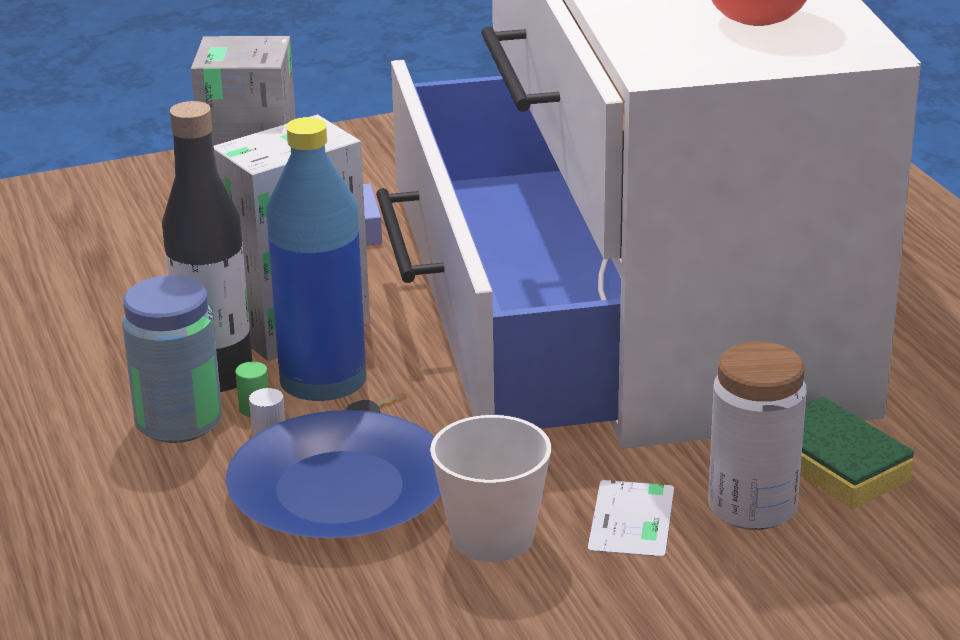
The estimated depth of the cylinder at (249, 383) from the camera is one hundred fifty-four centimetres.
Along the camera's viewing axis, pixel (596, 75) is one hundred forty-two centimetres out.
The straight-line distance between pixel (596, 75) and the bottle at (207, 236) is thirty-two centimetres.
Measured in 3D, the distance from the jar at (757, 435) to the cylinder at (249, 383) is forty centimetres.
